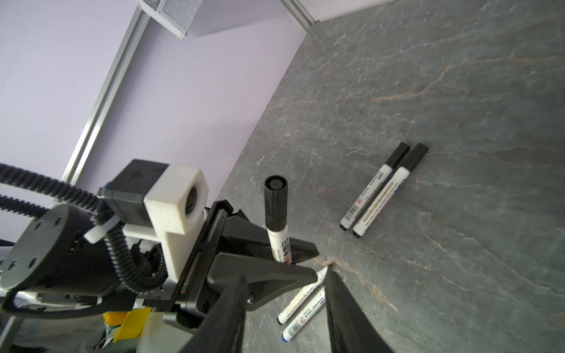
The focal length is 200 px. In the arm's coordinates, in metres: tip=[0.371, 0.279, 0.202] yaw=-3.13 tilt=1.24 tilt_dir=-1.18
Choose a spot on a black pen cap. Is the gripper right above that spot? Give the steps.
Black pen cap: at (275, 183)
Going straight down, the gripper lands at: (420, 298)
Gap right in the picture ≈ 0.007 m (measured in the arm's xy plane; from this camera angle, the point appears left of the landing spot)
Gap up in the picture ≈ 0.044 m
Picture right, in the arm's axes = (cos(yaw), sin(yaw)) = (cos(-3.13), sin(-3.13)) = (-1.000, -0.012)
Picture up, in the arm's axes = (-sin(yaw), cos(yaw)) = (0.012, -1.000)
Move = gap right × picture right + gap up × picture up = 0.007 × (-1.000, -0.012) + 0.044 × (0.012, -1.000) = (-0.006, -0.044) m
New position = tip + move = (0.371, 0.279) + (-0.006, -0.044) = (0.365, 0.235) m
Length of the move = √((-0.006)² + (-0.044)²) = 0.044 m
Lined up (within 0.02 m)? 0.044 ≥ 0.02, so no
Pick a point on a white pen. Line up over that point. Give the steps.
White pen: at (289, 313)
Going straight down, the gripper lands at: (420, 298)
Gap right in the picture ≈ -0.181 m
Gap up in the picture ≈ -0.009 m
Picture right, in the arm's axes = (cos(yaw), sin(yaw)) = (cos(-3.13), sin(-3.13)) = (-1.000, -0.012)
Picture up, in the arm's axes = (-sin(yaw), cos(yaw)) = (0.012, -1.000)
Move = gap right × picture right + gap up × picture up = -0.181 × (-1.000, -0.012) + (-0.009) × (0.012, -1.000) = (0.181, 0.011) m
New position = tip + move = (0.371, 0.279) + (0.181, 0.011) = (0.552, 0.290) m
Length of the move = √(0.181² + 0.011²) = 0.181 m
Already lined up (within 0.02 m)? 0.181 ≥ 0.02, so no
